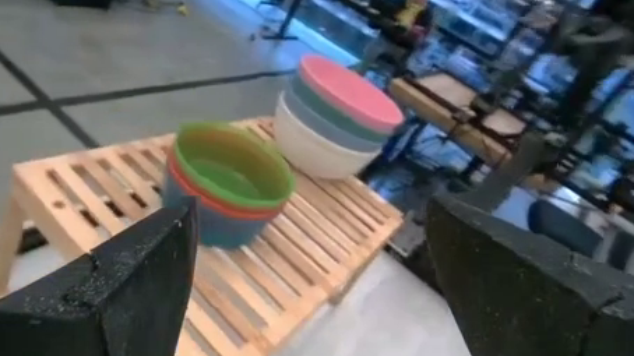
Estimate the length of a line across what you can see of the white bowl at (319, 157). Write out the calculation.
Physical span ~ 12.0 cm
Edge pixels: (274, 128), (359, 170)
Span in pixels = sqrt((359 - 274)**2 + (170 - 128)**2) = 95 px
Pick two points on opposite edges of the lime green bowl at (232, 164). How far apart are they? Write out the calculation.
Physical span ~ 11.4 cm
Edge pixels: (175, 144), (292, 188)
Span in pixels = sqrt((292 - 175)**2 + (188 - 144)**2) = 125 px
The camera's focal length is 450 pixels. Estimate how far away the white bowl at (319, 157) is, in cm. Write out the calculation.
Distance from the camera = focal length * physical span / span in pixels = 450 * 12.0 / 95 = 56.8 cm
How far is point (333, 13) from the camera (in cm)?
499.8
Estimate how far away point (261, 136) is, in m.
0.642
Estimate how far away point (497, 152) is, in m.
1.937
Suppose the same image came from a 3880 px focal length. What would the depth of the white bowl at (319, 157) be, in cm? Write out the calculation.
Distance from the camera = focal length * physical span / span in pixels = 3880 * 12.0 / 95 = 490.1 cm
